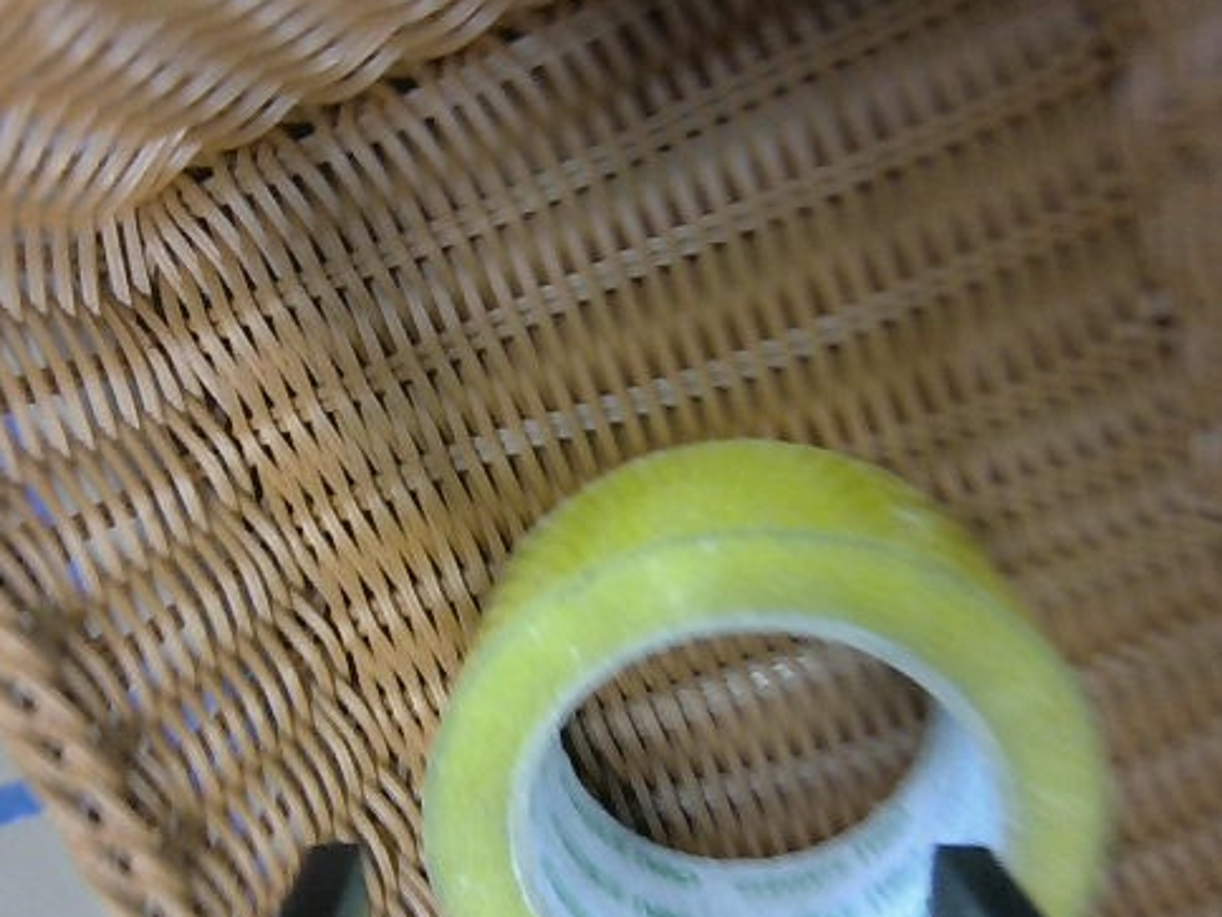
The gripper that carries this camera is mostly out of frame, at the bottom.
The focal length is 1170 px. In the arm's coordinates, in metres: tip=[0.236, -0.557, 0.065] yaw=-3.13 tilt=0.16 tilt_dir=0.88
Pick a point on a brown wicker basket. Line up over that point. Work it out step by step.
Brown wicker basket: at (228, 236)
Spot straight below the gripper: (655, 659)
Gap right in the picture ≈ -0.081 m
Gap up in the picture ≈ 0.087 m
Picture right, in the arm's axes = (cos(yaw), sin(yaw)) = (cos(-3.13), sin(-3.13)) = (-1.000, -0.012)
Picture up, in the arm's axes = (-sin(yaw), cos(yaw)) = (0.012, -1.000)
Move = gap right × picture right + gap up × picture up = -0.081 × (-1.000, -0.012) + 0.087 × (0.012, -1.000) = (0.082, -0.086) m
Goal = tip + move = (0.236, -0.557) + (0.082, -0.086) = (0.318, -0.643) m
Distance to move = √(0.082² + (-0.086)²) = 0.119 m
Lined up before moving (within 0.02 m)? 0.119 ≥ 0.02, so no
